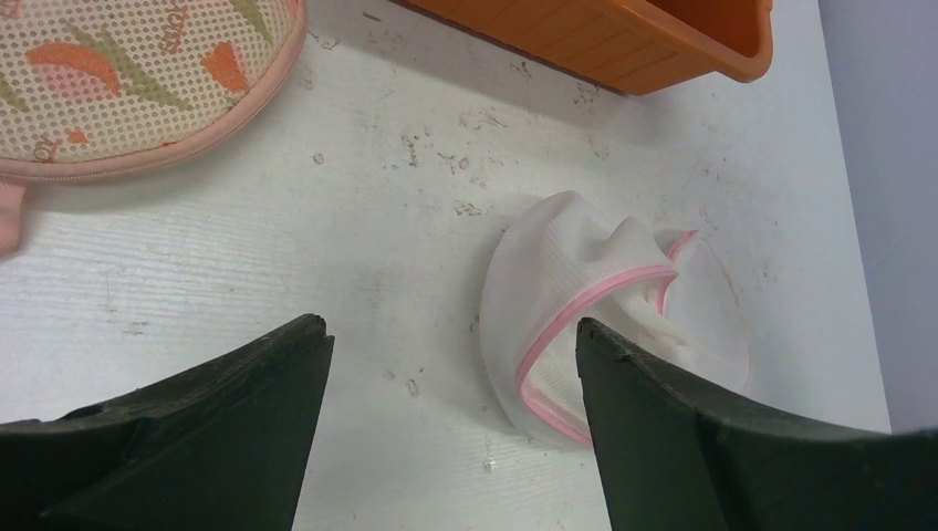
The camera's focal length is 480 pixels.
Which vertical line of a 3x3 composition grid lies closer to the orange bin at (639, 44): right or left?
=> right
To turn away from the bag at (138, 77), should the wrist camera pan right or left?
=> right
